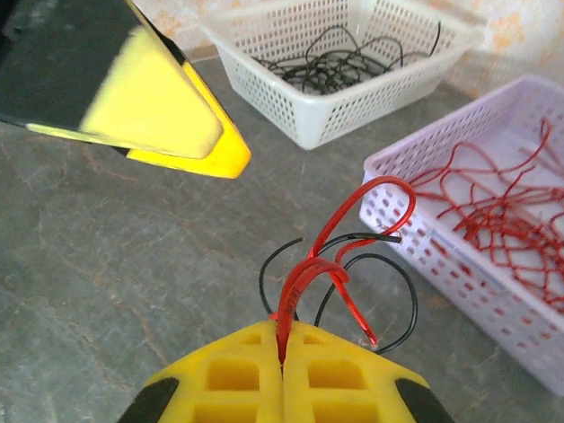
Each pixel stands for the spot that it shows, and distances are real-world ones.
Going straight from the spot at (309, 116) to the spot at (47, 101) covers 322 millimeters.
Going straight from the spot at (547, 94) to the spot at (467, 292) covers 333 millimeters.
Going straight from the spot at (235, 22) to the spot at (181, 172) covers 250 millimeters.
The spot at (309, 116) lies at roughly 399 millimeters from the camera.
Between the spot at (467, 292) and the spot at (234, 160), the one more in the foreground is the spot at (234, 160).
